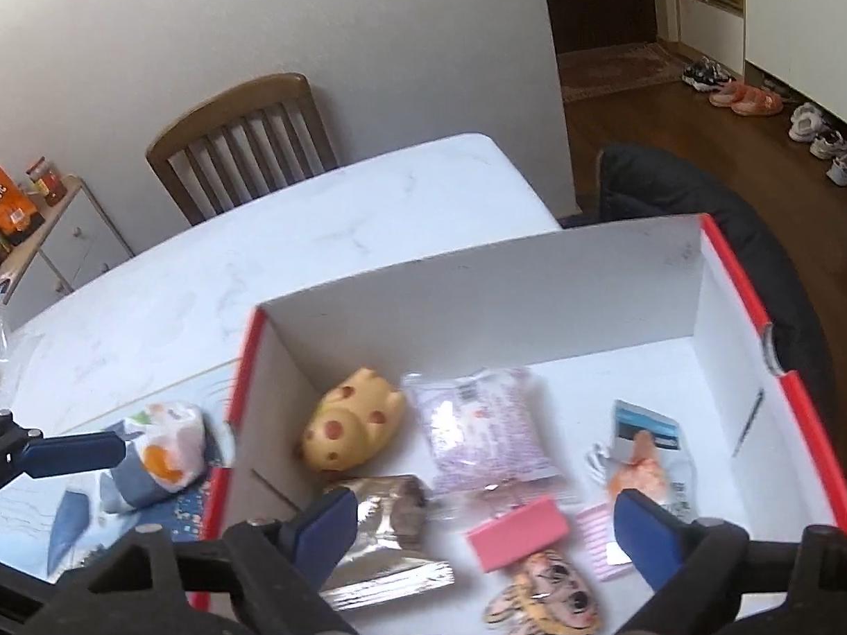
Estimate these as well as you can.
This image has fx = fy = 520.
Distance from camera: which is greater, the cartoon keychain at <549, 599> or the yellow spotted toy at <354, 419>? the yellow spotted toy
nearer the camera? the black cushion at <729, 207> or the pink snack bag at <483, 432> the pink snack bag
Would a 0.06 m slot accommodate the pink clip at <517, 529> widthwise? yes
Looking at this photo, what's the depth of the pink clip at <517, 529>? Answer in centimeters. 26.5 cm
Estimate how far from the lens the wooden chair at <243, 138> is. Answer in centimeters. 109.6 cm
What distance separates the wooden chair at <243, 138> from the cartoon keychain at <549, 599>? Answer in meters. 1.289 m
